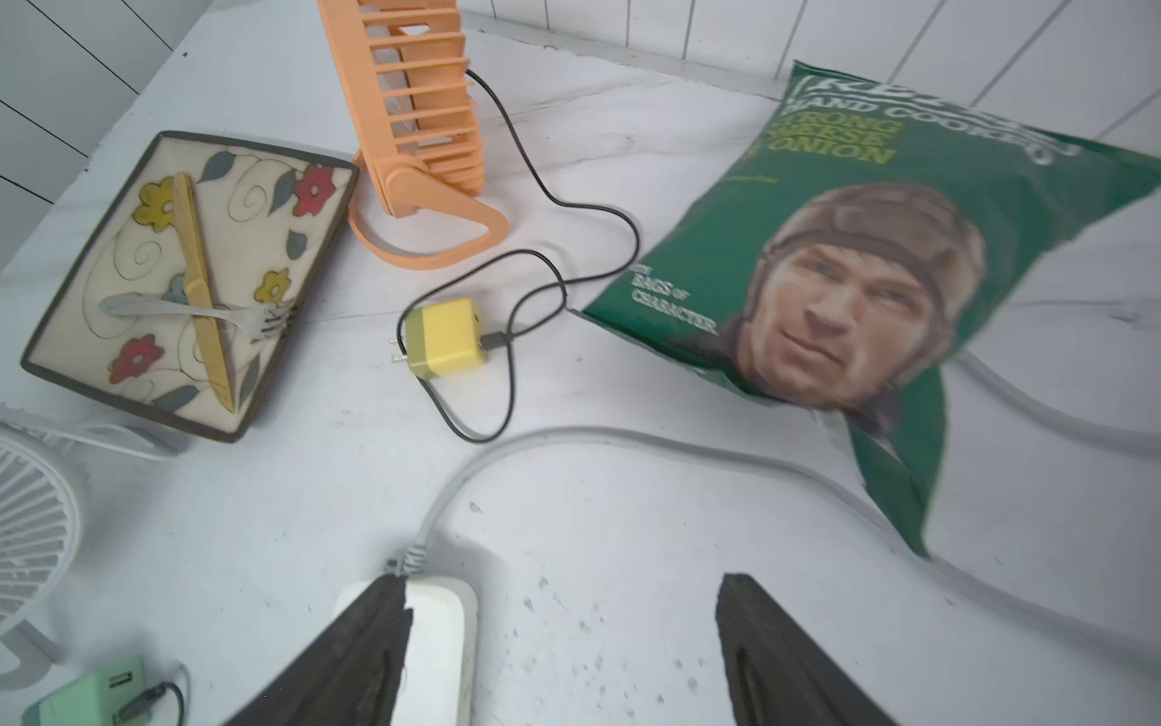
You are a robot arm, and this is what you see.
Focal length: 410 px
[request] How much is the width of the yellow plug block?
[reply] 4.7 cm or so.
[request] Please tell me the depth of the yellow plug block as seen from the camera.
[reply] Maybe 25.6 cm.
